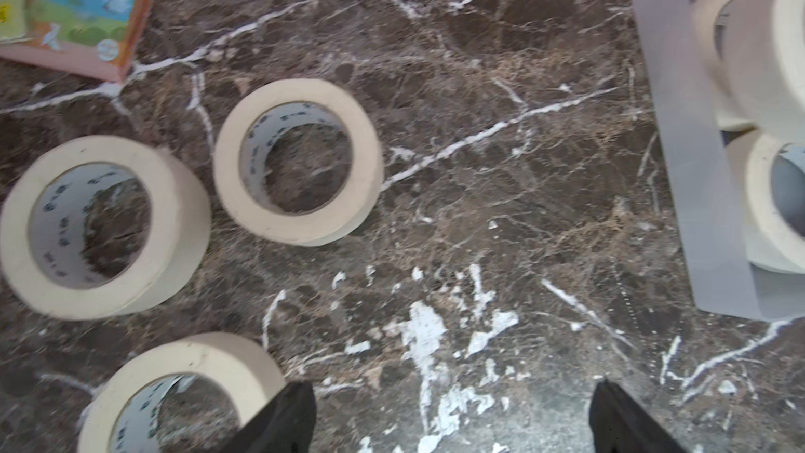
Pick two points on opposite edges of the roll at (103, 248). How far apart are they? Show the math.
True size ≈ 11.6 cm
Edge pixels: (103, 136), (103, 317)
Size in the image = 317 - 136 = 181 px
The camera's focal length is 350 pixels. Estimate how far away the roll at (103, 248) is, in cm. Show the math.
Depth = focal length × true size / size in the image = 350 × 11.6 / 181 = 22.4 cm
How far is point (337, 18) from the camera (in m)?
0.307
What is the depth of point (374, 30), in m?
0.308
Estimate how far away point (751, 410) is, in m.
0.275
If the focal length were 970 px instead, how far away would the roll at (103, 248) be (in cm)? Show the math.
Depth = focal length × true size / size in the image = 970 × 11.6 / 181 = 62.2 cm
